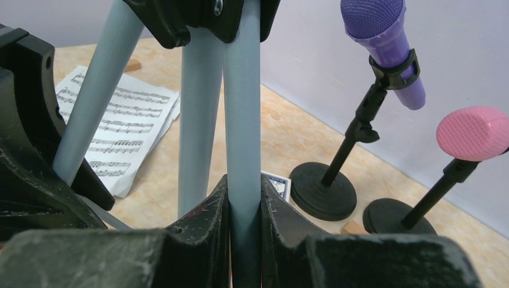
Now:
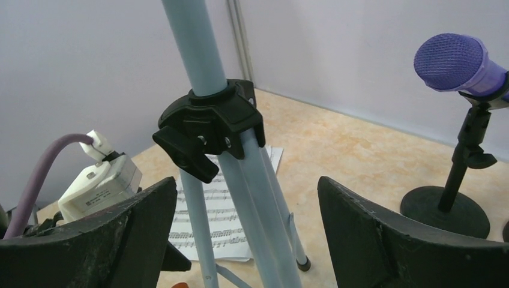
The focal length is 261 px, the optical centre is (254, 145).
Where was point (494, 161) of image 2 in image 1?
[377, 140]
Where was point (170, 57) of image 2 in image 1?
out of view
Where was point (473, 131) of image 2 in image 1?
[369, 106]
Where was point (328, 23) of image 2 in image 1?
out of view
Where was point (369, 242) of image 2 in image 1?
on the gripper
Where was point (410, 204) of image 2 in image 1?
[299, 174]
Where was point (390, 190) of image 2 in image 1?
[285, 160]
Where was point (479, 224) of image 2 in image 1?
[349, 201]
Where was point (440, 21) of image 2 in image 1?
hidden
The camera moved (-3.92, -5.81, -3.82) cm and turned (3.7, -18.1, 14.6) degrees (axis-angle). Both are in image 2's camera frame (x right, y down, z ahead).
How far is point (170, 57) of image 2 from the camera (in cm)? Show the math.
Same point in image 1: out of view, so can't triangulate
Depth ≈ 74.3 cm
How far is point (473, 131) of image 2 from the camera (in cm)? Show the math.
Same point in image 1: (369, 106)
Lens distortion: small
Corrected for the turn = (369, 106) rotated by (-3.7, 18.1, -14.6) degrees = (469, 71)
Shift in y = 71 - 131 = -60 px
Pixels from centre = 71 - 145 = -74 px
Depth = (focal length × move down - pixels from centre × move ahead) / shift = (261 × (-5.81) - (-74) × (-3.82)) / (-60) = (-1516.41 - 282.68) / (-60) = -1799.09 / (-60) = 30.0 cm
